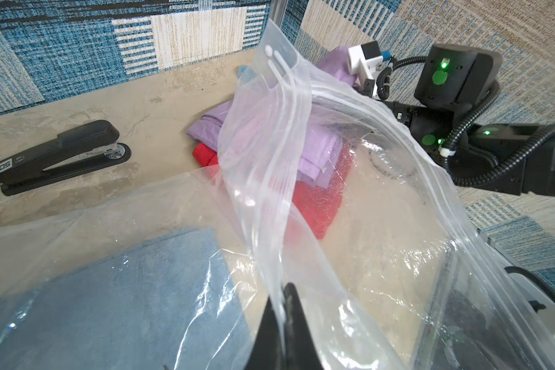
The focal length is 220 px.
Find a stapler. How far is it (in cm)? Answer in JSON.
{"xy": [58, 153], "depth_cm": 30.3}
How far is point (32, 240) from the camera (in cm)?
28.4
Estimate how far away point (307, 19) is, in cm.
61.9
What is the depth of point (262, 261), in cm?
9.5
